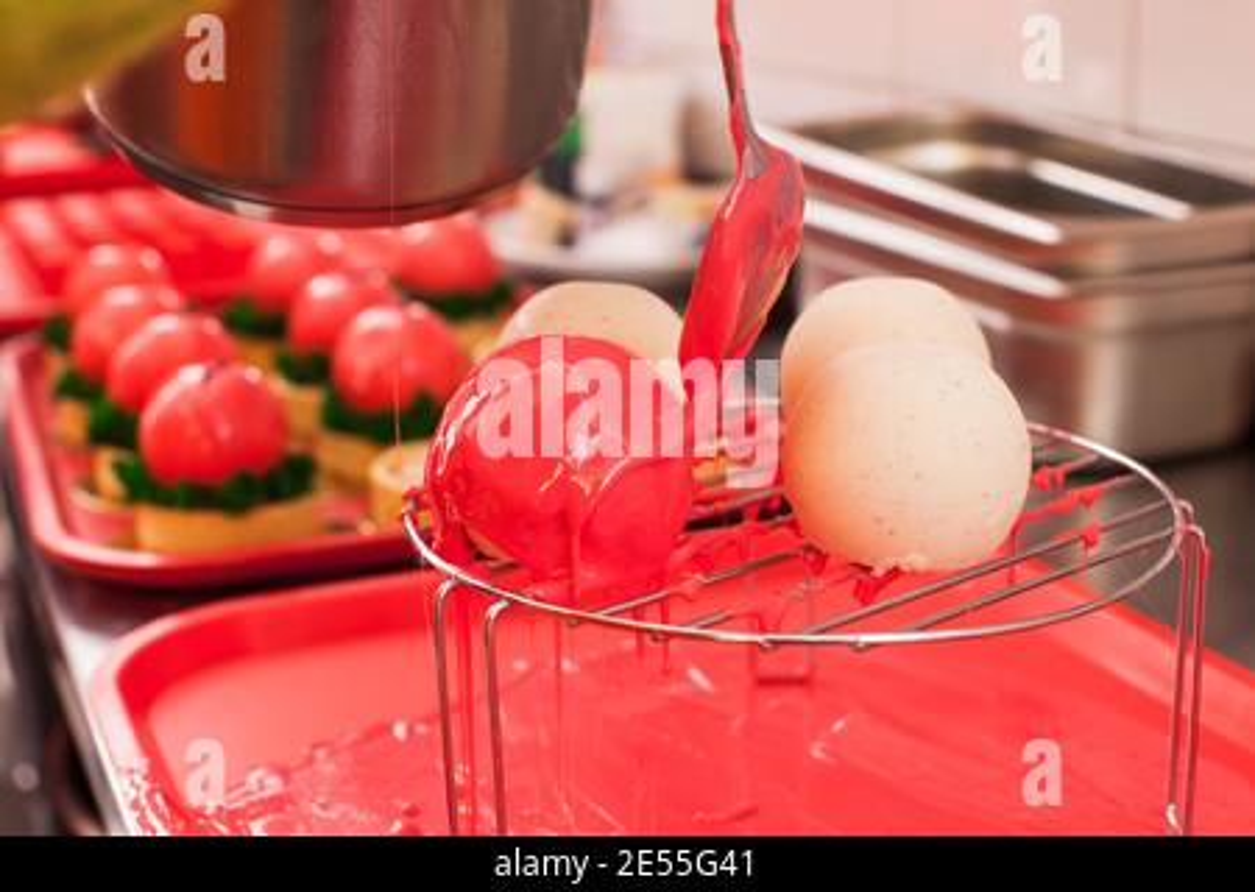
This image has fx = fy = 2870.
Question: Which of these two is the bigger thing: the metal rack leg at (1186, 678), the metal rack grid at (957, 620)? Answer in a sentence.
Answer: For the metal rack leg at (1186, 678) versus the metal rack grid at (957, 620), the larger object is the metal rack grid.

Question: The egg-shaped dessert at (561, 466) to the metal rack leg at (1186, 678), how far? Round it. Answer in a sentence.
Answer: The real-world distance between the egg-shaped dessert at (561, 466) and the metal rack leg at (1186, 678) is approximately 10 in.

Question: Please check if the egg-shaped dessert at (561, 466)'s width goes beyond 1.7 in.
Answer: yes

